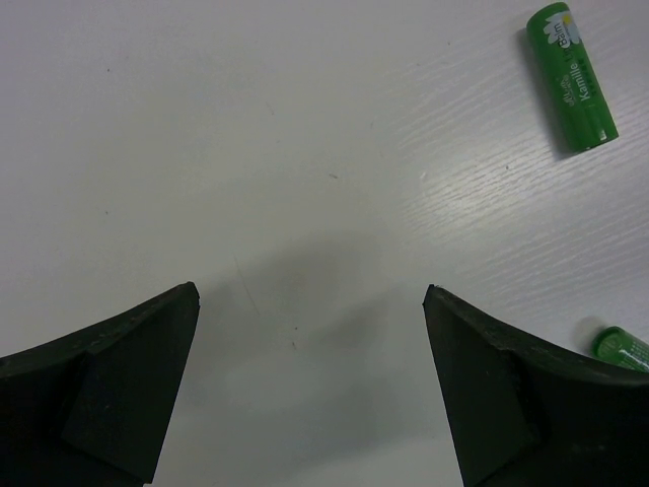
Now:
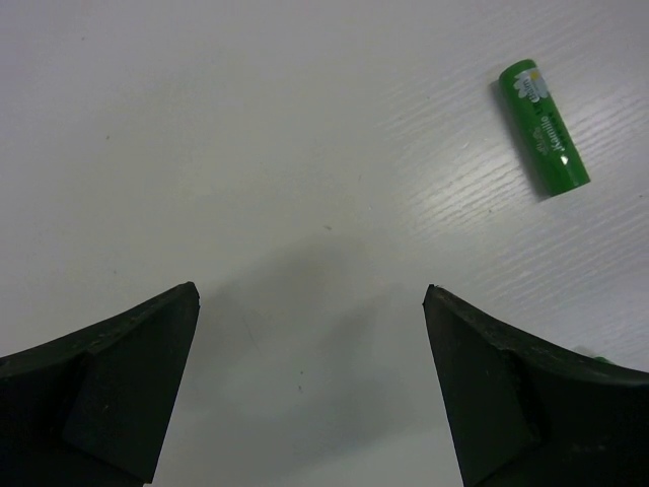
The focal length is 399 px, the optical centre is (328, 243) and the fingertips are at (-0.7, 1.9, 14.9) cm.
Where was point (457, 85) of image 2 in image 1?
[481, 32]
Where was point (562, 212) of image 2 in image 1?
[585, 172]
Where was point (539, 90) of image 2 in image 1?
[570, 35]
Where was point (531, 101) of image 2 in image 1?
[562, 47]
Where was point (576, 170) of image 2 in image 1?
[605, 124]
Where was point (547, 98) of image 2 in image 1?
[578, 45]
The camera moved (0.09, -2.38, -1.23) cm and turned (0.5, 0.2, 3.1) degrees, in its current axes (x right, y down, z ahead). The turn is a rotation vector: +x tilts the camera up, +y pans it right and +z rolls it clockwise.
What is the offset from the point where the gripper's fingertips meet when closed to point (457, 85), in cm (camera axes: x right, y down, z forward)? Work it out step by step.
Match in image 1: (481, 32)
Lens distortion: small
Corrected for the turn = (481, 32) rotated by (-0.5, -0.2, -3.1) degrees = (467, 29)
Shift in y = 29 − 85 = -56 px
Pixels from centre = 29 − 243 = -214 px
Depth = (focal length × move down − pixels from centre × move ahead) ÷ shift = (399 × (-2.38) − (-214) × (-1.23)) ÷ (-56) = (-949.62 − 263.22) ÷ (-56) = -1212.84 ÷ (-56) = 21.7 cm
Right of the camera = (x − centre x) × depth ÷ focal length = (457 − 328) × 21.7 ÷ 399 = 7.0 cm
Down from the camera = (y − centre y) × depth ÷ focal length = (85 − 243) × 21.7 ÷ 399 = -8.6 cm
From the fingertips = (right, down, depth) − fingertips = (7.0, -8.6, 21.7) − (-0.7, 1.9, 14.9) = (7.7, -10.5, 6.8) cm
Between the fingers? no
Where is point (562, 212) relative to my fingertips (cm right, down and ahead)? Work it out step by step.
Match in image 1: (585, 172)
Lens distortion: small
Corrected for the turn = (585, 172) rotated by (-0.5, -0.2, -3.1) degrees = (579, 162)
Shift in y = 162 − 212 = -50 px
Pixels from centre = 162 − 243 = -81 px
Depth = (focal length × move down − pixels from centre × move ahead) ÷ shift = (399 × (-2.38) − (-81) × (-1.23)) ÷ (-50) = (-949.62 − 99.63) ÷ (-50) = -1049.25 ÷ (-50) = 21.0 cm
Right of the camera ≈ 12.5 cm
Down from the camera ≈ -1.7 cm
From the fingertips = (right, down, depth) − fingertips = (12.5, -1.7, 21.0) − (-0.7, 1.9, 14.9) = (13.2, -3.6, 6.1) cm
Between the fingers? no
